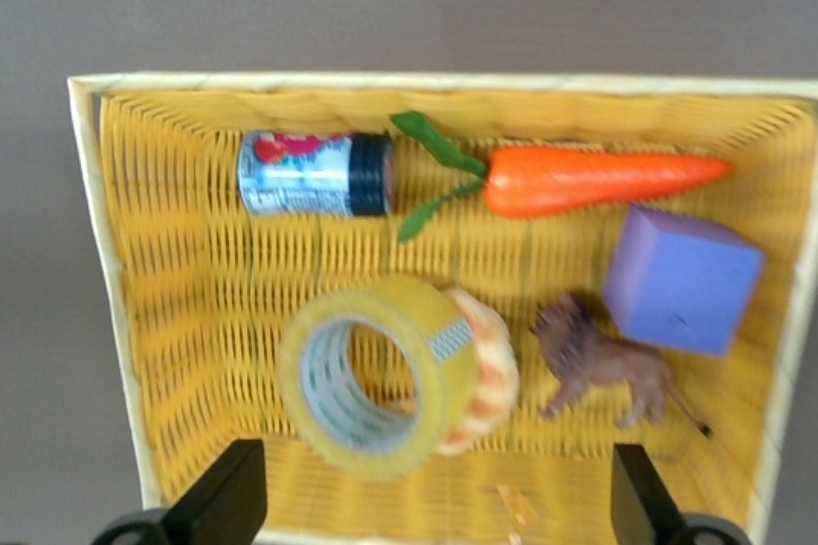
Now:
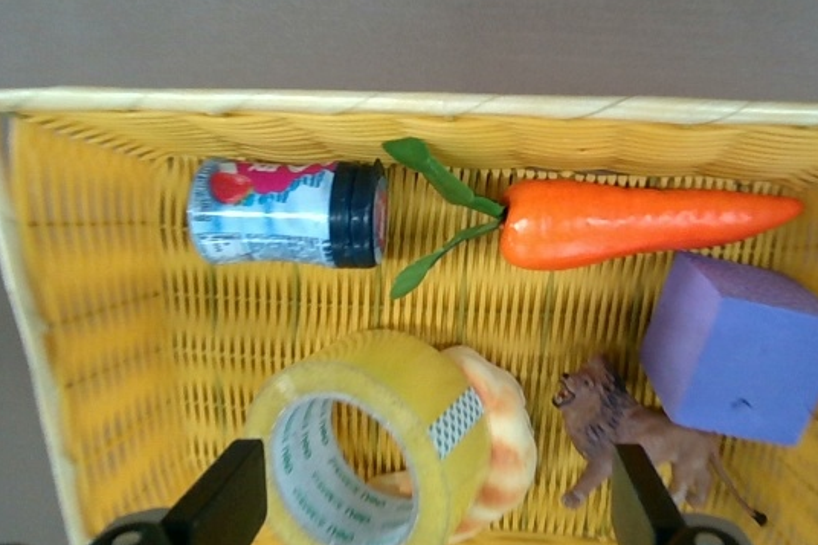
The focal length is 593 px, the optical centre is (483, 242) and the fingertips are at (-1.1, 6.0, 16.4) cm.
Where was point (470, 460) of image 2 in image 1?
[462, 373]
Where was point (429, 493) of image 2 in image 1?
[429, 393]
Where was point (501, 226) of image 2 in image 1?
[485, 183]
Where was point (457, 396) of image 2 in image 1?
[451, 321]
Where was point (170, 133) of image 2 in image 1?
[220, 110]
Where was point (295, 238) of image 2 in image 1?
[321, 192]
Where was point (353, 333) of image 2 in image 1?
[365, 276]
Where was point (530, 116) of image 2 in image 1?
[504, 90]
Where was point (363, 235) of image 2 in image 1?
[375, 190]
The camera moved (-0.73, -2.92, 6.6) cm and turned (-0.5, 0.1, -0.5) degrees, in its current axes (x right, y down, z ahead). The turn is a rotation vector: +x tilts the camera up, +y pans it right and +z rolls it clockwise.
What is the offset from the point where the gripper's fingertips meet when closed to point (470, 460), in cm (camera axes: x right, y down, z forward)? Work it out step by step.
Same point in image 1: (462, 373)
Lens distortion: small
Without the rotation = (462, 373) rotated by (0.5, -0.1, 0.5) degrees = (460, 367)
Shift in y = 367 - 460 = -93 px
Pixels from centre = 367 - 242 = 125 px
Depth = (focal length * move down - pixels from centre * move ahead) / shift = (593 * (-2.92) - 125 * 6.6) / (-93) = (-1731.56 - 825) / (-93) = -2556.56 / (-93) = 27.5 cm
Right of the camera = (x - centre x) * depth / focal length = (470 - 483) * 27.5 / 593 = -0.6 cm
Down from the camera = (y - centre y) * depth / focal length = (460 - 242) * 27.5 / 593 = 10.1 cm
From the fingertips = (right, down, depth) - fingertips = (-0.6, 10.1, 27.5) - (-1.1, 6.0, 16.4) = (0.5, 4.1, 11.1) cm
Between the fingers? no
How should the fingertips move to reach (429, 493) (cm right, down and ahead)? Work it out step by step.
Same point in image 1: (429, 393)
Lens distortion: small
Without the rotation = (429, 393) rotated by (0.5, -0.1, 0.5) degrees = (427, 387)
Shift in y = 387 - 493 = -106 px
Pixels from centre = 387 - 242 = 145 px
Depth = (focal length * move down - pixels from centre * move ahead) / shift = (593 * (-2.92) - 145 * 6.6) / (-106) = (-1731.56 - 957) / (-106) = -2688.56 / (-106) = 25.4 cm
Right of the camera = (x - centre x) * depth / focal length = (429 - 483) * 25.4 / 593 = -2.3 cm
Down from the camera = (y - centre y) * depth / focal length = (493 - 242) * 25.4 / 593 = 10.8 cm
From the fingertips = (right, down, depth) - fingertips = (-2.3, 10.8, 25.4) - (-1.1, 6.0, 16.4) = (-1.2, 4.8, 9.0) cm
Between the fingers? no
